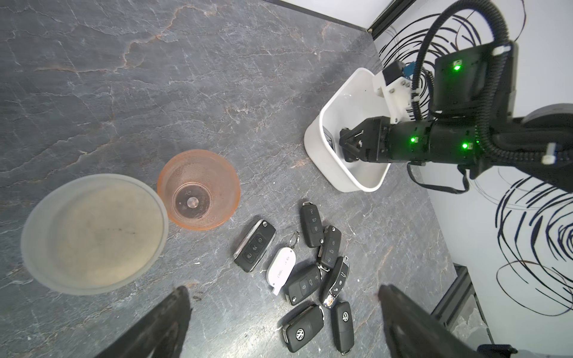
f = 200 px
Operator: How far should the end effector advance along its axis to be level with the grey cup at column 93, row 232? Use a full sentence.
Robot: The gripper's remaining advance to be level with the grey cup at column 93, row 232 is 28 mm.
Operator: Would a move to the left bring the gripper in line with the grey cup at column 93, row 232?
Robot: yes
